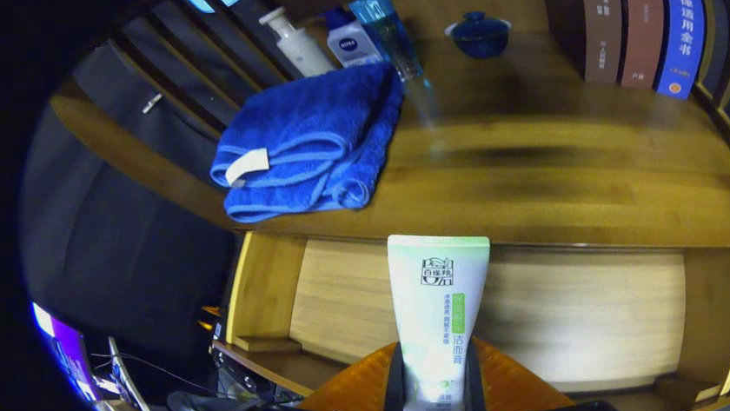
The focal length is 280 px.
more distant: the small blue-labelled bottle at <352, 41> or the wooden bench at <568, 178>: the small blue-labelled bottle
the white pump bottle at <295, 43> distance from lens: 28.6 cm
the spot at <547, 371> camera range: 18.2 cm
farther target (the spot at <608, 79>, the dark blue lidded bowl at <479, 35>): the dark blue lidded bowl at <479, 35>
